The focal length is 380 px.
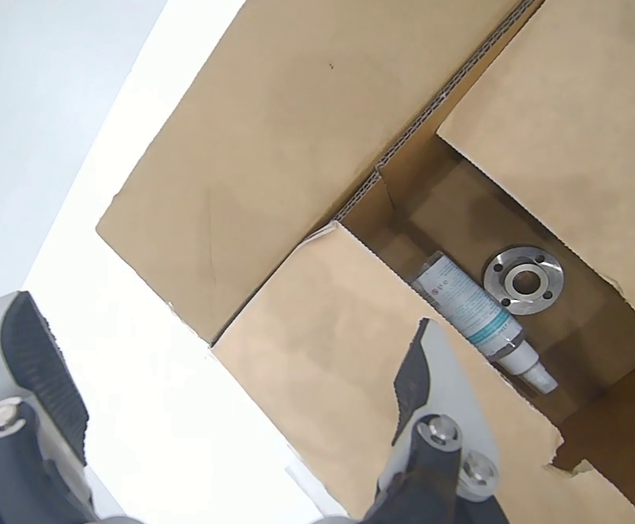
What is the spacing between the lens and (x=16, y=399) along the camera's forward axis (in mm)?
64

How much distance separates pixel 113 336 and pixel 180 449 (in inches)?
6.85

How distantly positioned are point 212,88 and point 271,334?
0.156m

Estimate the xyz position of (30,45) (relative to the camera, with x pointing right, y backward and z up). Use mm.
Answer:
(-1095, -1304, 865)

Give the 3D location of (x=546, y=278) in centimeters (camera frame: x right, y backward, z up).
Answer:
(18.5, -34.6, -1.5)

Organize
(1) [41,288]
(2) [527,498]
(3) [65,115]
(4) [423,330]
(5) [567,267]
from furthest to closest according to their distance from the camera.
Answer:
1. (3) [65,115]
2. (1) [41,288]
3. (5) [567,267]
4. (2) [527,498]
5. (4) [423,330]

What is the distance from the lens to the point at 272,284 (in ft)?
0.744

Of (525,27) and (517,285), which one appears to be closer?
(525,27)

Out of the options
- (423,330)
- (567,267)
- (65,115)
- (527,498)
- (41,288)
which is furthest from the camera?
(65,115)

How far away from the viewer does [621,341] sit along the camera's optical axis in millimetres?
339

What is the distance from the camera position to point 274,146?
228mm

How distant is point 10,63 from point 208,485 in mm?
1794

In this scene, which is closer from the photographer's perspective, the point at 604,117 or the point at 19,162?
the point at 604,117

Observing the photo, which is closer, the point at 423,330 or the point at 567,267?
the point at 423,330

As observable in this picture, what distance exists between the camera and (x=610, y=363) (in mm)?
342

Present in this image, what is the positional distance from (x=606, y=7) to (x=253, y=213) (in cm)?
20.2

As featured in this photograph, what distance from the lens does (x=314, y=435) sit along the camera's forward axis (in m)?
0.225

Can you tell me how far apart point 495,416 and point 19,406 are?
0.700 ft

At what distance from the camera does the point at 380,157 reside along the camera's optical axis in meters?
0.222

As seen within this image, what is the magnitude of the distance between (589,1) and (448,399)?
0.727 feet

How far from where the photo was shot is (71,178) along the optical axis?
1229mm

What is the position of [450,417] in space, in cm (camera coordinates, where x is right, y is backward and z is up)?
(3.1, -9.3, -3.7)

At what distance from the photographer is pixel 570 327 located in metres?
0.347
